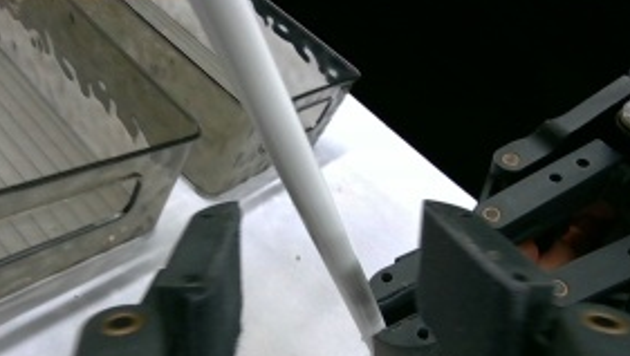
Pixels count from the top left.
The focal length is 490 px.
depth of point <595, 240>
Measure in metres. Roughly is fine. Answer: About 0.16 m from the camera.
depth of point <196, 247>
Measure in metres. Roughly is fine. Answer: I'd say 0.08 m.
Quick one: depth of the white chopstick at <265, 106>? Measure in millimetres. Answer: It's 71 mm away.
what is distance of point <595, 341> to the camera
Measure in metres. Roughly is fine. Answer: Roughly 0.06 m.
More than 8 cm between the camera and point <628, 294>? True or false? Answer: True
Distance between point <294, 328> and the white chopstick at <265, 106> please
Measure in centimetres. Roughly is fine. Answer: I'd say 23 cm.
